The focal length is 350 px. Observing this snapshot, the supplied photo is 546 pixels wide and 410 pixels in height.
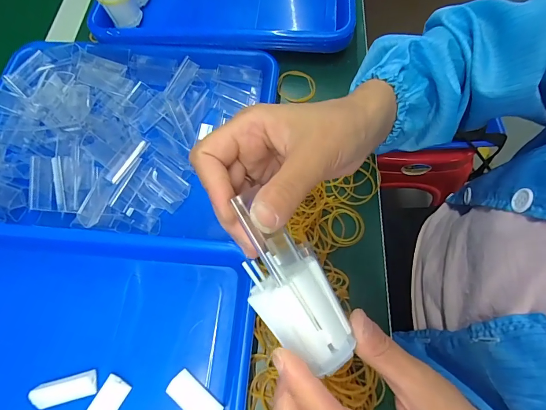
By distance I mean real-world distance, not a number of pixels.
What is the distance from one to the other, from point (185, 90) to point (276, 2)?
0.18m

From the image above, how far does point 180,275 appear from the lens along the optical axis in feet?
1.10

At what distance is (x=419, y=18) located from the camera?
1.07 meters

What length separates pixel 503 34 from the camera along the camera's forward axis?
278 mm

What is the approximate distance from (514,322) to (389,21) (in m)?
1.07

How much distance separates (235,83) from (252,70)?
0.03 metres

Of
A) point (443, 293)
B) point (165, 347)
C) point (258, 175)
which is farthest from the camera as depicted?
point (443, 293)

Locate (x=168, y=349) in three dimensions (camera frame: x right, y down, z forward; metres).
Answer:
(-0.091, 0.124, 0.316)

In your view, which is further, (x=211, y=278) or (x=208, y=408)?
(x=211, y=278)

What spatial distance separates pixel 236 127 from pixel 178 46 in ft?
0.90

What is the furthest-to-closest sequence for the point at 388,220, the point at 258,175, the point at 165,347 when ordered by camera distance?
the point at 388,220
the point at 165,347
the point at 258,175

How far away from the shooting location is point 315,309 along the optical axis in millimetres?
193

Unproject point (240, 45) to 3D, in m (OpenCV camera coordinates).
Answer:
(-0.039, -0.192, 0.402)

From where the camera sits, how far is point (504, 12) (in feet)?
0.91

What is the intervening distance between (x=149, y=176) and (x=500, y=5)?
36.2cm

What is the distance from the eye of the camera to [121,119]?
38.8cm

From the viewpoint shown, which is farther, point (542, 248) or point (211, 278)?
point (211, 278)

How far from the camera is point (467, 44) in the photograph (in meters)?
0.30

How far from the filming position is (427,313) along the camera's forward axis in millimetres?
424

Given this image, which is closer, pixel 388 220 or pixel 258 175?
pixel 258 175

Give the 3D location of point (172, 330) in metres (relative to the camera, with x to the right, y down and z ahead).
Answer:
(-0.089, 0.110, 0.322)

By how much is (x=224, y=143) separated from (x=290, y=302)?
95 mm

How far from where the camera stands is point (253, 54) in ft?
1.33
